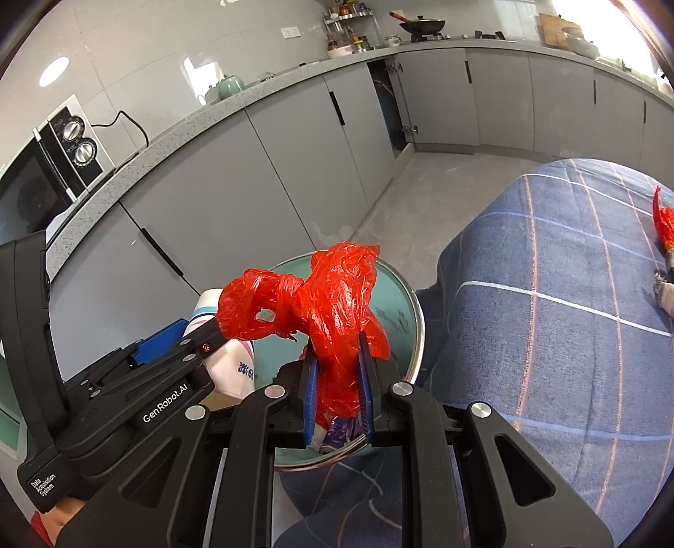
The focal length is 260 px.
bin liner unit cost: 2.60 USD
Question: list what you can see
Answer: A black gripper, crumpled red plastic, a greenish bin, a white container, a blue checked cloth, grey cabinets, a counter, a microwave and a wok.

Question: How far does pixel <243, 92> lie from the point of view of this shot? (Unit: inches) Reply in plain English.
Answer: It's about 19.9 inches away.

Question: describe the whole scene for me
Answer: A wide-angle view of a kitchen with grey cabinets along a curved-looking counter, with a microwave on the left and a wok in the back. In front, a black gripper holds crumpled red plastic over a round greenish bin. A surface covered in blue checked cloth is on the right.

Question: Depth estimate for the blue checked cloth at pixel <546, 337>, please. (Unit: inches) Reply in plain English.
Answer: About 4.9 inches.

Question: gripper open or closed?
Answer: Closed on the red plastic

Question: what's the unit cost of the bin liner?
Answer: 2.60 USD

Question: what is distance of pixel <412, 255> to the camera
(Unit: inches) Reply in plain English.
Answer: Somewhere near 40.9 inches.

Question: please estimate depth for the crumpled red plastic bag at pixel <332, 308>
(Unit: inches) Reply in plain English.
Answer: That's 4.2 inches.

